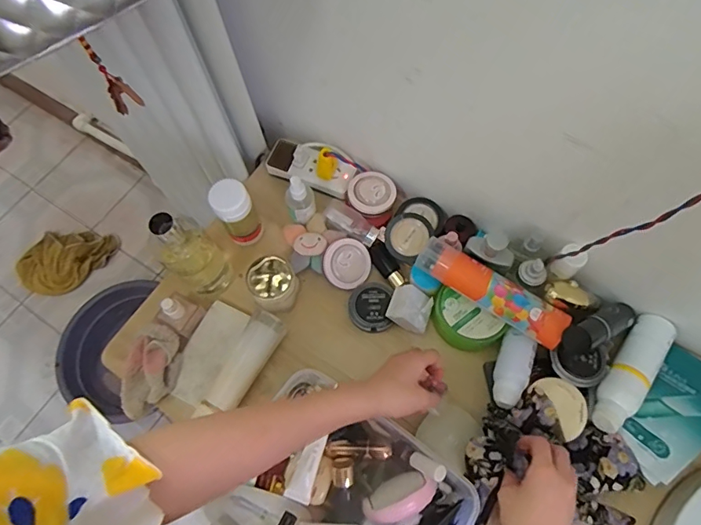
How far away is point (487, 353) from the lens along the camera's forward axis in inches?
25.30

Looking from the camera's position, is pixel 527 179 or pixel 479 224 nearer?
pixel 527 179

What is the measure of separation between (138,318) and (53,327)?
1.066 m

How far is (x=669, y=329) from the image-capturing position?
61.5 cm

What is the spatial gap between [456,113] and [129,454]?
536 millimetres

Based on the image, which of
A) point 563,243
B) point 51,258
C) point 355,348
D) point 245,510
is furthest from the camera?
point 51,258

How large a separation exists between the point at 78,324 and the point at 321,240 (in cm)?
106.2

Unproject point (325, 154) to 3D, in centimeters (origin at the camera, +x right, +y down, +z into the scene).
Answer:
(-3.7, -16.0, 69.7)

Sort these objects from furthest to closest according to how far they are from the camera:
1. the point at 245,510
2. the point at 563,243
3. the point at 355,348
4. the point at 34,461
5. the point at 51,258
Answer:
the point at 51,258 > the point at 355,348 > the point at 563,243 > the point at 245,510 > the point at 34,461

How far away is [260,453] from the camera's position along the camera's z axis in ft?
1.336

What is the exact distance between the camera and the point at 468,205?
709mm

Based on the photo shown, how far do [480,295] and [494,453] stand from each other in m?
0.186

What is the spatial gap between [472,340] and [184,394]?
0.401 m

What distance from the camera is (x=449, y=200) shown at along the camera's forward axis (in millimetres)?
718

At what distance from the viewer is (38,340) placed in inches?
58.80

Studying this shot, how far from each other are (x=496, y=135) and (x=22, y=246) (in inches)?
66.26

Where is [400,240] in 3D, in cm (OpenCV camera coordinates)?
(7.4, -3.3, 68.2)

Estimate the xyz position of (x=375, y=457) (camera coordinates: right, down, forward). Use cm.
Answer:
(2.9, 22.2, 54.2)

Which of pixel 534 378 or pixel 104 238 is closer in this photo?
pixel 534 378

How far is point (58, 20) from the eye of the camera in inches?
13.46

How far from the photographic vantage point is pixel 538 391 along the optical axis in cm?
57.2

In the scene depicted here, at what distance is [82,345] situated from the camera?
4.651 feet

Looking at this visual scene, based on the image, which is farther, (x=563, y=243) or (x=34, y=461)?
(x=563, y=243)
